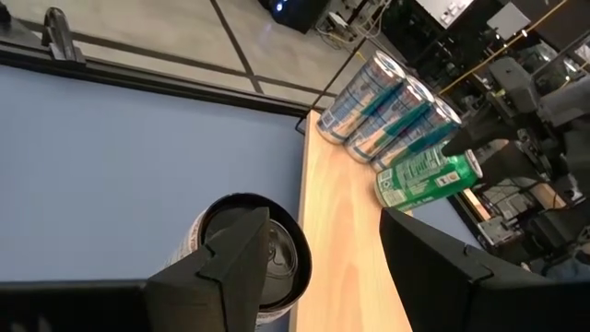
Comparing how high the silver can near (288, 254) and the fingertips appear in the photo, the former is lower.
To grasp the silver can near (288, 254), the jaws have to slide left.
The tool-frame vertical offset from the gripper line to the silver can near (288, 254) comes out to 26 mm down.
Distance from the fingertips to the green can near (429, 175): 294 mm.
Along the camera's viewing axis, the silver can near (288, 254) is 133 mm out.
